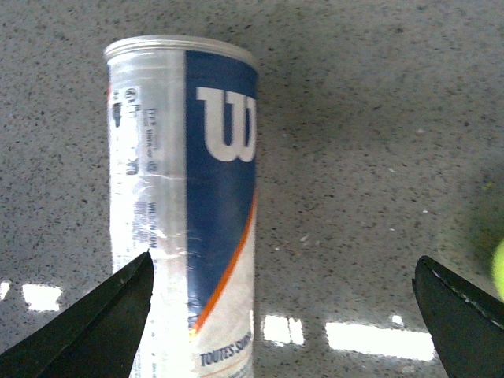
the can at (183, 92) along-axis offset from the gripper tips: 5.1 centimetres.
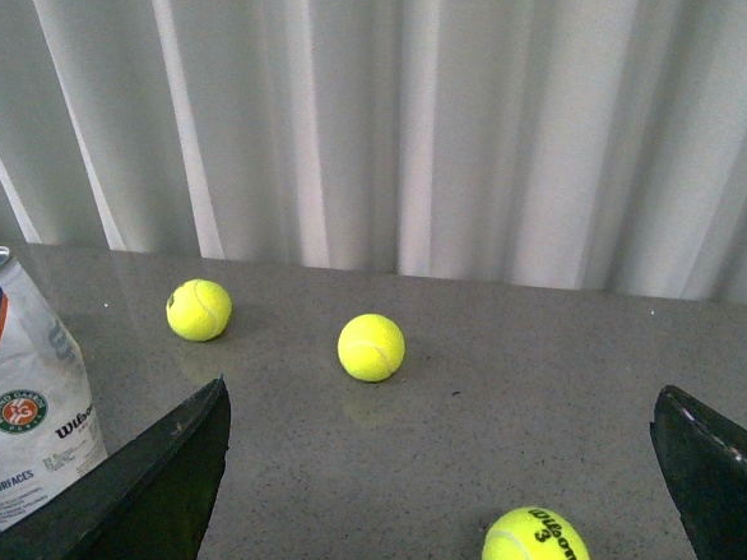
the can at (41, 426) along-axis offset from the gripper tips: 12.6 centimetres.
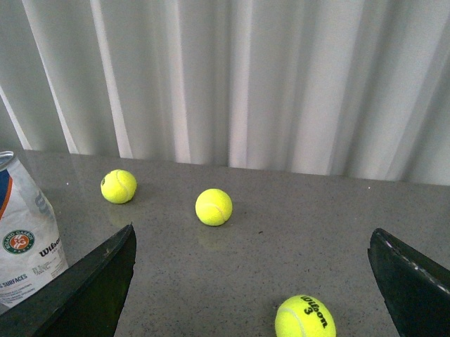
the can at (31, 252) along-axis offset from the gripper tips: 12.6 centimetres.
